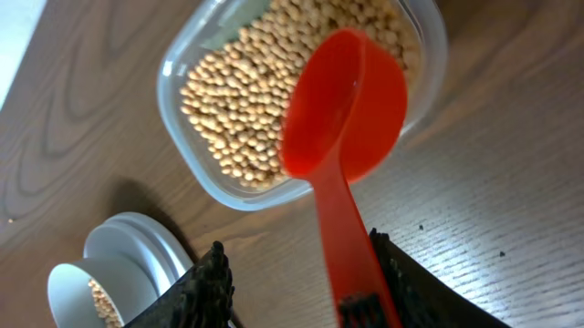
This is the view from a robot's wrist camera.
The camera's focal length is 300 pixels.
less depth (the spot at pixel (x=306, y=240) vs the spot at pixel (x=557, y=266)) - the spot at pixel (x=557, y=266)
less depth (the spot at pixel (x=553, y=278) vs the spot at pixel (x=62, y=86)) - the spot at pixel (x=553, y=278)
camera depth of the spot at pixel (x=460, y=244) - 8.0 inches
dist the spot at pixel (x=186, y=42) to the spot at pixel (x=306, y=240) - 7.0 inches
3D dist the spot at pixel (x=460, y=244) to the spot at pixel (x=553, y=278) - 2.1 inches
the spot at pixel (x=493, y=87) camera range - 7.0 inches
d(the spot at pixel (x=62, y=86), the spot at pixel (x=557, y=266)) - 19.4 inches
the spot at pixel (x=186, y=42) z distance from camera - 7.0 inches
